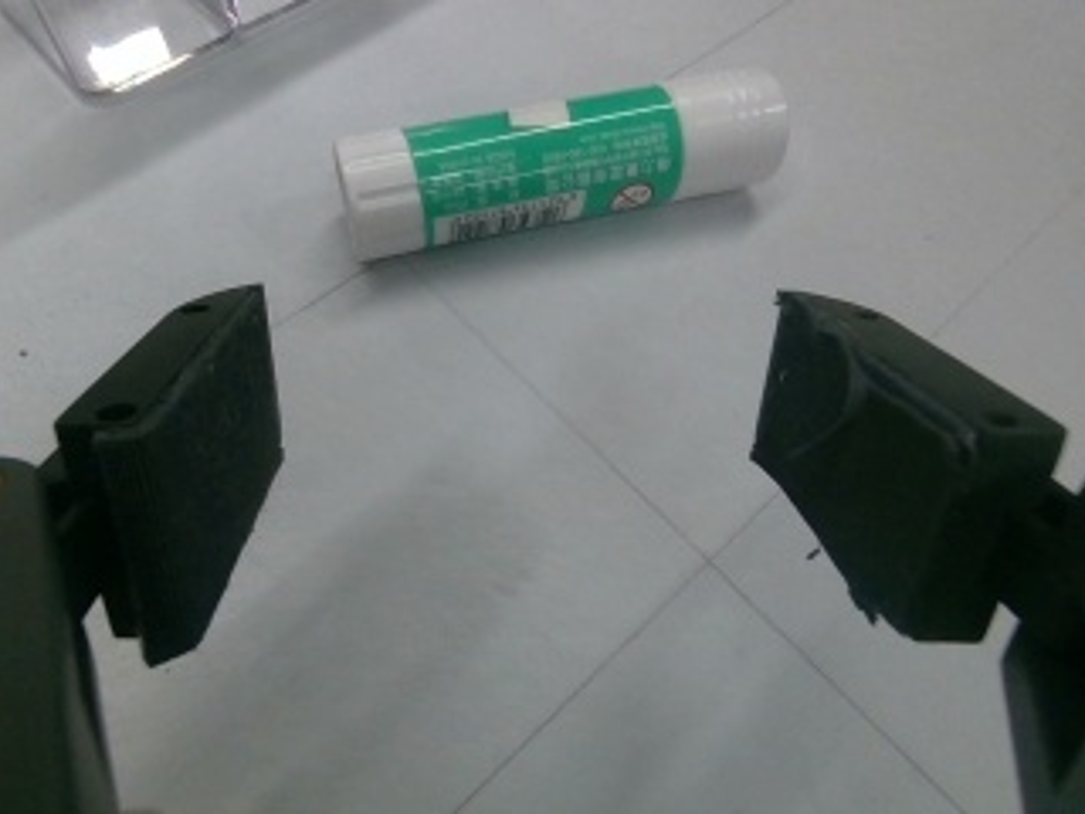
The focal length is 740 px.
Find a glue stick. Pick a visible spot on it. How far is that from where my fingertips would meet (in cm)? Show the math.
Where the fingertips would meet: pixel (504, 375), depth: about 10.8 cm
Glue stick: pixel (554, 161), depth: about 15.0 cm
Ahead = object depth - fingertip depth = 15.0 - 10.8 = 4.2 cm
Right of the fingertips: about 1.2 cm
Down from the fingertips: about -4.6 cm
Distance = sqrt(ahead^2 + right^2 + down^2) = sqrt(4.2^2 + 1.2^2 + (-4.6)^2) = 6.3 cm
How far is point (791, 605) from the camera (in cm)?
13.1
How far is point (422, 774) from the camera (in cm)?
11.5
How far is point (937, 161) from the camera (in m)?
0.18
